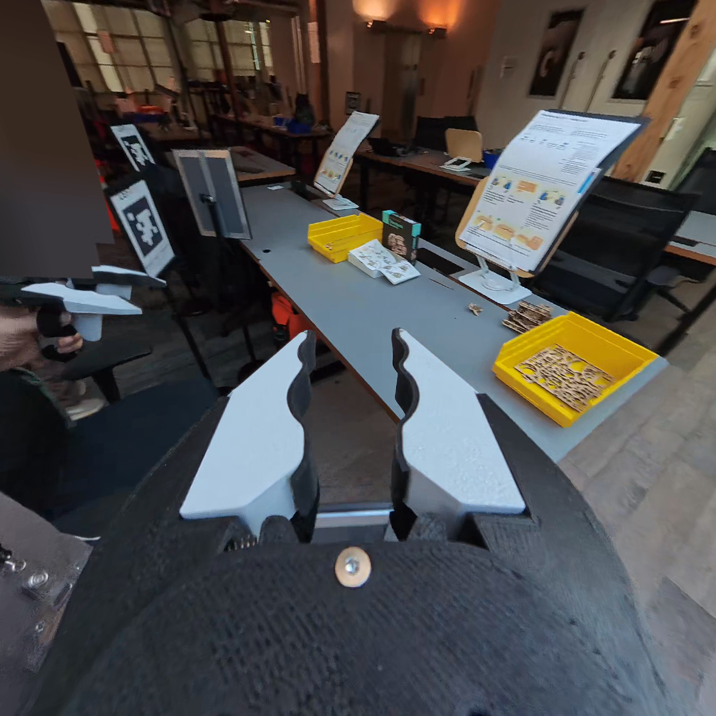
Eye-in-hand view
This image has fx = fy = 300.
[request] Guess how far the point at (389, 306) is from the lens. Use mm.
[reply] 1023 mm
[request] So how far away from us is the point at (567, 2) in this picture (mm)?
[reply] 3633 mm
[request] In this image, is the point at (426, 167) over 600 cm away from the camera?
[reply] No
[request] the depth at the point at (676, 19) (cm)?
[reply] 304.4 cm
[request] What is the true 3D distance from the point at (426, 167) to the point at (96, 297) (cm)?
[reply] 286.4 cm
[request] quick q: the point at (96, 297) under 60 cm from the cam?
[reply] Yes
